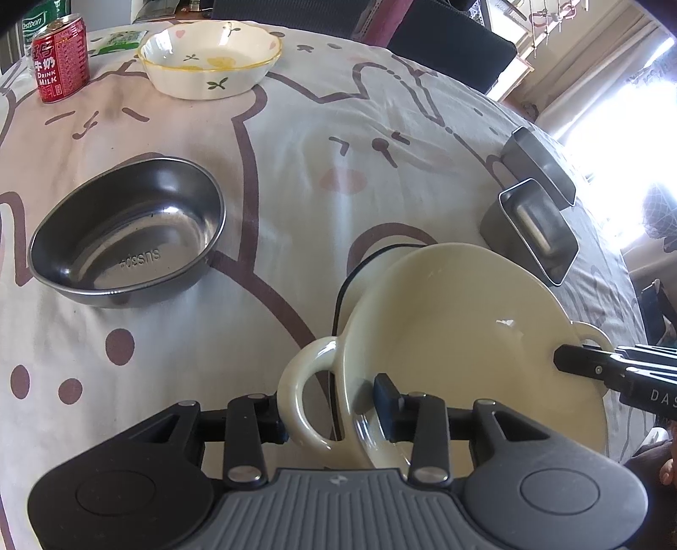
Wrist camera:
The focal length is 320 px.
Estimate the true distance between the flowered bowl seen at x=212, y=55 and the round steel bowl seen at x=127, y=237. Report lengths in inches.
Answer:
10.2 in
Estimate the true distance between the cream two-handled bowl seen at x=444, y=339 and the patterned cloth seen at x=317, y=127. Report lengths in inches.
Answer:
8.8 in
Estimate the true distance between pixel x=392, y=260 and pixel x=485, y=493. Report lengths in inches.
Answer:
5.5 in
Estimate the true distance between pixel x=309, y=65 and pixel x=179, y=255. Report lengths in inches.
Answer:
12.0 in
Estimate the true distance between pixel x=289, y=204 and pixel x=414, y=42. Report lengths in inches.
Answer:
36.2 in
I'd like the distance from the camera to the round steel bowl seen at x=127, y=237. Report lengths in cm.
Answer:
16.4 cm
